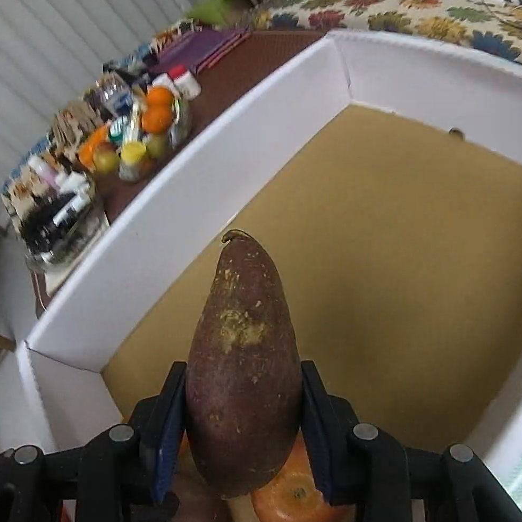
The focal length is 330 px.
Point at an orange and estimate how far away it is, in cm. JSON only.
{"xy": [297, 501], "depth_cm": 15.2}
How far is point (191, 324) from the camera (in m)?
0.301
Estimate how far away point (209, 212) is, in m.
0.313
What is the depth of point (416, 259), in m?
0.234
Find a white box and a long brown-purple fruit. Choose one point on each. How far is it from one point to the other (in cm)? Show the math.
White box: pixel (183, 198), depth: about 28.4 cm
Long brown-purple fruit: pixel (244, 373), depth: about 8.7 cm
Gap across the image: about 11.6 cm
Depth gap = 28.4 - 8.7 = 19.7 cm
Straight-line distance = sqrt(gap across the image^2 + depth gap^2) = sqrt(11.6^2 + 19.7^2) = 22.9 cm
